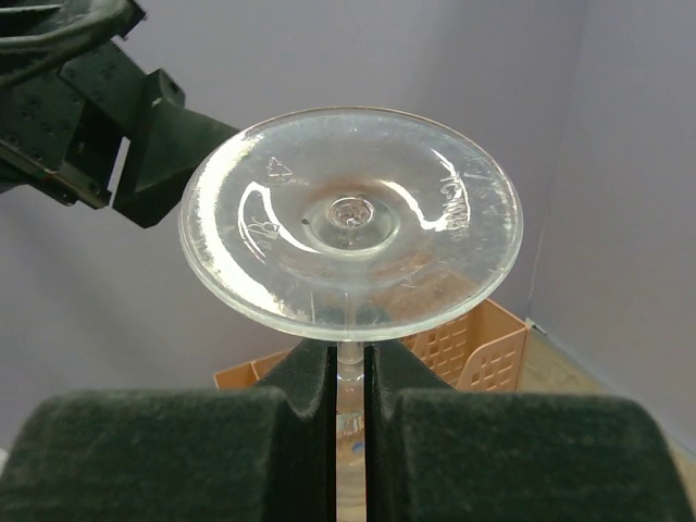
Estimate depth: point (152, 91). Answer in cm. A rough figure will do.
around 24 cm
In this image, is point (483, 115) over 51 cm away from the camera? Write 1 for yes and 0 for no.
1
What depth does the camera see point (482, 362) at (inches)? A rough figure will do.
around 18 in
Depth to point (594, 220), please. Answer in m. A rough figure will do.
around 0.74 m
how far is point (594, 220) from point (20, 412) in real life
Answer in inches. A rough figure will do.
around 39 in
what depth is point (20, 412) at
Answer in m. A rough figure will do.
around 0.65 m
